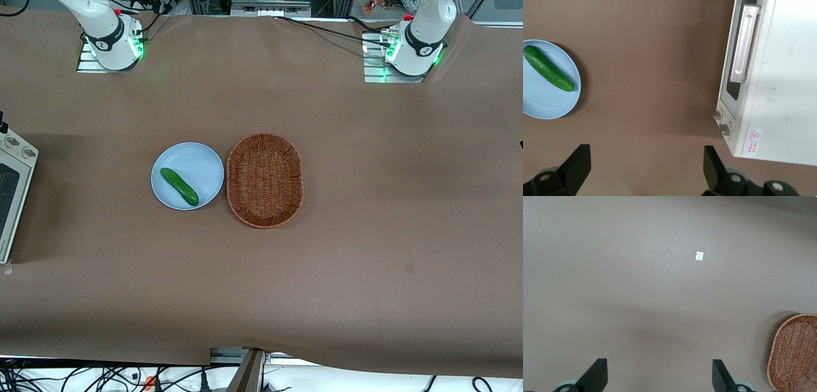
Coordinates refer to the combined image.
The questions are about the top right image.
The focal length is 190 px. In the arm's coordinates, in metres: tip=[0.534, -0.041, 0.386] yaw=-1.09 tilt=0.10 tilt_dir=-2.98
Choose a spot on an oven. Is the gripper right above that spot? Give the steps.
Oven: pixel (796, 58)
Spot straight below the gripper: (664, 67)
Gap right in the image ≈ 0.221 m
Gap up in the image ≈ 0.046 m
Image right, in the arm's axes = (cos(yaw), sin(yaw)) = (cos(-1.09), sin(-1.09)) = (0.462, -0.887)
Image up, in the arm's axes = (-sin(yaw), cos(yaw)) = (0.887, 0.462)
Move = gap right × image right + gap up × image up = 0.221 × (0.462, -0.887) + 0.046 × (0.887, 0.462) = (0.143, -0.175) m
Target = tip + move = (0.534, -0.041) + (0.143, -0.175) = (0.677, -0.216) m
Length of the move = √(0.143² + (-0.175)²) = 0.226 m
Lined up (within 0.02 m)? 0.226 ≥ 0.02, so no
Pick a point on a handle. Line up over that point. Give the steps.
Handle: pixel (744, 44)
Spot straight below the gripper: (664, 67)
Gap right in the image ≈ 0.142 m
Gap up in the image ≈ 0.069 m
Image right, in the arm's axes = (cos(yaw), sin(yaw)) = (cos(-1.09), sin(-1.09)) = (0.462, -0.887)
Image up, in the arm's axes = (-sin(yaw), cos(yaw)) = (0.887, 0.462)
Move = gap right × image right + gap up × image up = 0.142 × (0.462, -0.887) + 0.069 × (0.887, 0.462) = (0.127, -0.094) m
Target = tip + move = (0.534, -0.041) + (0.127, -0.094) = (0.661, -0.135) m
Length of the move = √(0.127² + (-0.094)²) = 0.158 m
Lined up before the move (within 0.02 m)? 0.158 ≥ 0.02, so no
